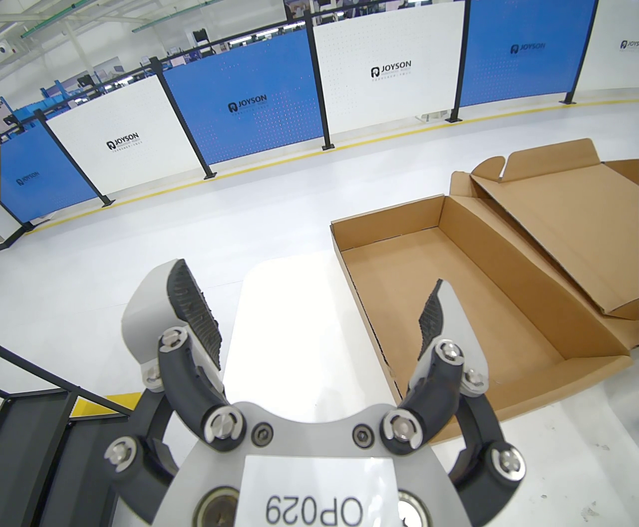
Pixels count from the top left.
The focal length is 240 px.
is the point at column 197, row 23 more distant from the lens than the point at column 231, row 230
Write 1 for yes and 0 for no. Answer: 1
Please identify which of the point at column 332, row 168 and the point at column 402, row 190 is nearest the camera. Answer: the point at column 402, row 190
Can you see whether the point at column 293, row 331 or the point at column 476, row 57 is farther from the camera? Answer: the point at column 476, row 57
i need the depth for the point at column 241, row 18
Give it in meters. A rough figure will do. Answer: 2.8 m
Measure the point at column 293, row 331 to the point at column 402, row 190, straight line. Give it in meters. A rough figure will do. Answer: 1.7 m
Calculate the distance from the point at column 231, row 230 to the point at column 476, row 57. Give it in meters. A rough figure will do. Answer: 2.8 m
